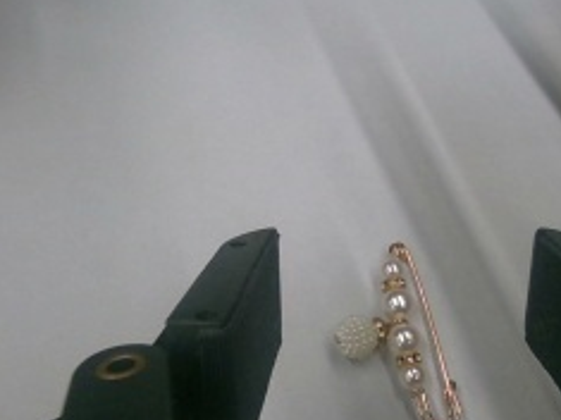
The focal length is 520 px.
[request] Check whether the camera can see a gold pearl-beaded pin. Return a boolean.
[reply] true
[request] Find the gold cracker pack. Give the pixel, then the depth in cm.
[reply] not in view
